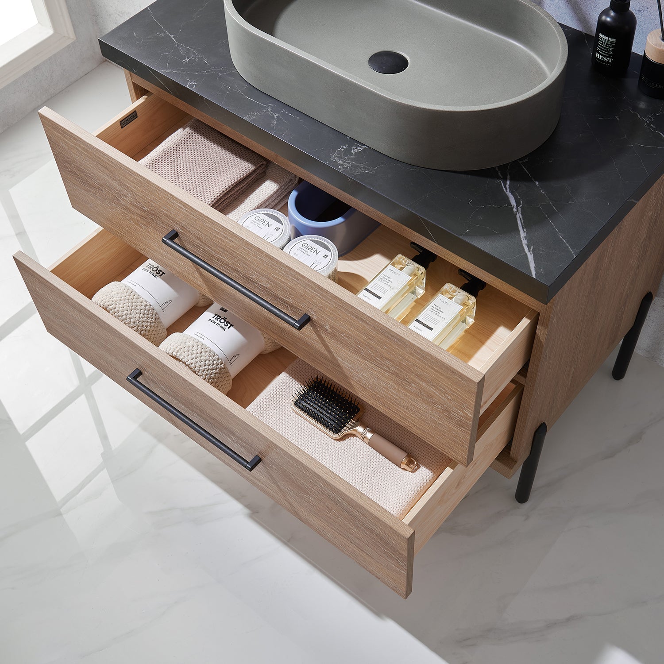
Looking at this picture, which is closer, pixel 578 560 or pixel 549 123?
pixel 549 123

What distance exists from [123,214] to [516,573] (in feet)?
3.08

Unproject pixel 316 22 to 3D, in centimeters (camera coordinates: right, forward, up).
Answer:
(-3, 136, 49)

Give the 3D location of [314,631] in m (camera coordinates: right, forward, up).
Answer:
(-0.03, 1.51, -0.53)

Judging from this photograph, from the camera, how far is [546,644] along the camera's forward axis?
1474 millimetres

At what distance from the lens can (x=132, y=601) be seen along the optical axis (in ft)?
5.09

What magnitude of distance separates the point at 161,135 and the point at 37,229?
28.8 inches

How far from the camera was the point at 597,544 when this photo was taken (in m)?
1.58

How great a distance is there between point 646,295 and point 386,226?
577mm

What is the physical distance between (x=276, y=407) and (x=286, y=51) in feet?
1.79

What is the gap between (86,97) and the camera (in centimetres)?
239

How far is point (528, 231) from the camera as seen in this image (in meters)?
1.12

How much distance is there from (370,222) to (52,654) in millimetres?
936

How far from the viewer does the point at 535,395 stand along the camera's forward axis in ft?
4.18

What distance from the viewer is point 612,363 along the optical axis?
181 centimetres

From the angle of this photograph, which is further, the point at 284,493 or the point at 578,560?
the point at 578,560

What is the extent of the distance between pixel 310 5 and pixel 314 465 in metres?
0.74

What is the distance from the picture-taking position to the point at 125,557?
1.60 m

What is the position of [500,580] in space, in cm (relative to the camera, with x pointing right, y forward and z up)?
(31, 155, -45)

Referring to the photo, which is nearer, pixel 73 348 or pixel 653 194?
pixel 653 194

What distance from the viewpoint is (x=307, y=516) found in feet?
4.33
